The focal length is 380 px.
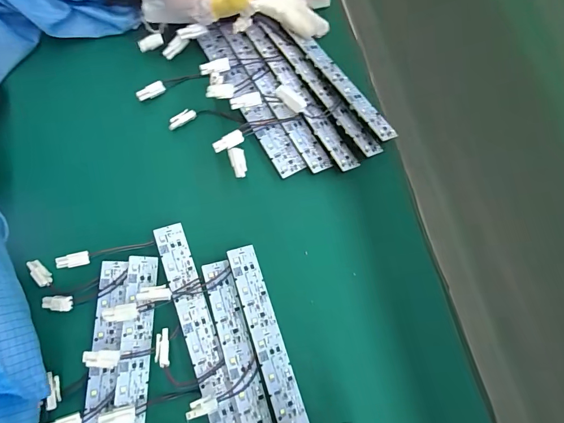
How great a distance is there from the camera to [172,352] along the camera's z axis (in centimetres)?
30.6

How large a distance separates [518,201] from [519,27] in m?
0.206

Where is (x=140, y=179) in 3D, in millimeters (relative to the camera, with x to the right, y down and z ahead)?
(-132, -30, 334)

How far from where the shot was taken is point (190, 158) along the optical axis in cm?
34.3

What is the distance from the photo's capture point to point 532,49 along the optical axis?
0.449 meters

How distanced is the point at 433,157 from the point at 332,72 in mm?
249

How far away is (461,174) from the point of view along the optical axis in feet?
1.709

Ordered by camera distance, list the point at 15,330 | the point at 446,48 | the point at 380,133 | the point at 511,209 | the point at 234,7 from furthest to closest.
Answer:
the point at 511,209
the point at 446,48
the point at 380,133
the point at 234,7
the point at 15,330

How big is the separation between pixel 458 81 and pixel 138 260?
427mm

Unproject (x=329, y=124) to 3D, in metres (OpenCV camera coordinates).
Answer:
(0.040, -0.078, 0.333)

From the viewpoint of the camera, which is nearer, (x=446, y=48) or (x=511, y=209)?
(x=446, y=48)

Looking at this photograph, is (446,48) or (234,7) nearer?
(234,7)

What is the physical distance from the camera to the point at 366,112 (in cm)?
32.3

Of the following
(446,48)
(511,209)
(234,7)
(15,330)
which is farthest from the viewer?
(511,209)

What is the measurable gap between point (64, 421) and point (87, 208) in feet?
0.530

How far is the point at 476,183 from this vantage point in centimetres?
51.8

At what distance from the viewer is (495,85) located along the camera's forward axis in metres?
0.476

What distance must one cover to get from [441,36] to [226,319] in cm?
39.8

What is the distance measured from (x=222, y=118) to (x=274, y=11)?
10.4cm

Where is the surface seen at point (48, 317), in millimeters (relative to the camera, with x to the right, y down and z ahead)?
(-187, 85, 290)

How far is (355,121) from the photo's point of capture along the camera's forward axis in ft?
1.089

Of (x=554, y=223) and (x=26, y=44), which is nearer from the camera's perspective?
(x=26, y=44)

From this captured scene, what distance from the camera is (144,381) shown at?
29.0 centimetres
